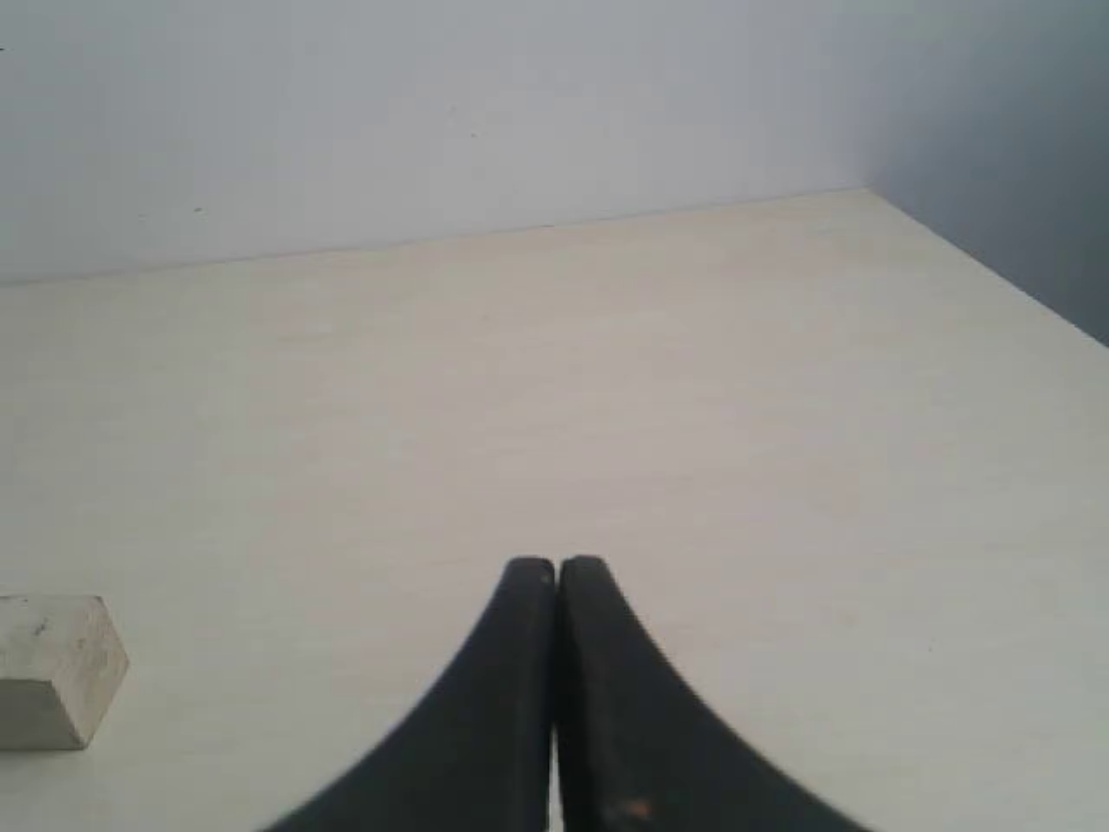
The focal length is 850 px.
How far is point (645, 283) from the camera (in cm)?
59.3
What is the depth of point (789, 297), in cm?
57.1
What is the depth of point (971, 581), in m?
0.359
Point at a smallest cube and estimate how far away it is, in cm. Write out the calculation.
Location: (56, 669)
Endpoints: (64, 595), (64, 749)
Apparent size = 749 - 595 = 154 px
True size ≈ 5.3 cm
Distance = focal length * true size / apparent size = 850 * 5.3 / 154 = 29.3 cm
